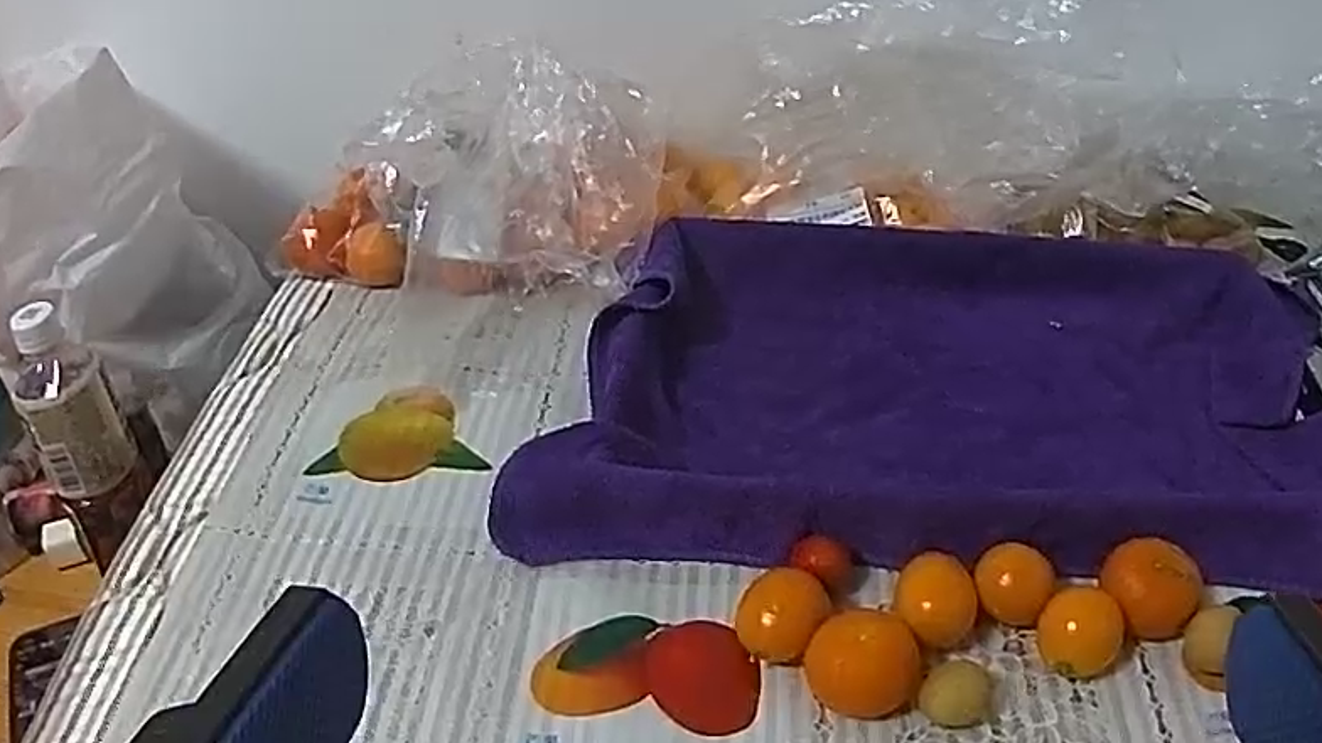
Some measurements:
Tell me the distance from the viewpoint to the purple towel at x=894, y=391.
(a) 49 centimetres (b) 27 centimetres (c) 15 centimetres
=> a
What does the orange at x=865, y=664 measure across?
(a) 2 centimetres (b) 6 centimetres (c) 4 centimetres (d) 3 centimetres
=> c
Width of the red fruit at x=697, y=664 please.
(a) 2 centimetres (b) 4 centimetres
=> b
